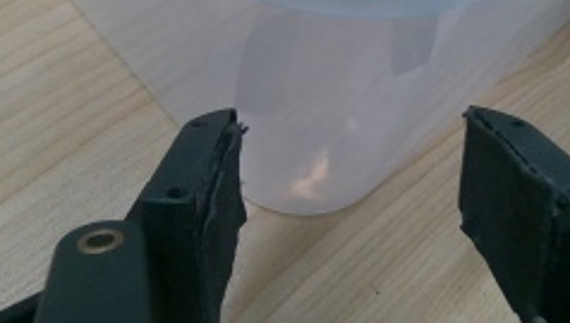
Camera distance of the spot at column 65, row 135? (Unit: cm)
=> 15.4cm
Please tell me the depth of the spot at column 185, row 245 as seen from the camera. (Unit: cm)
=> 7.3cm
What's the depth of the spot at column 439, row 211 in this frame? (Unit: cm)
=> 15.0cm
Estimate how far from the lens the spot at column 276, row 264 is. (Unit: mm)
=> 141mm
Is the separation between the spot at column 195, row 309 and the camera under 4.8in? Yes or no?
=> Yes
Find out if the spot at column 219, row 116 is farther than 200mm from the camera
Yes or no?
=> No
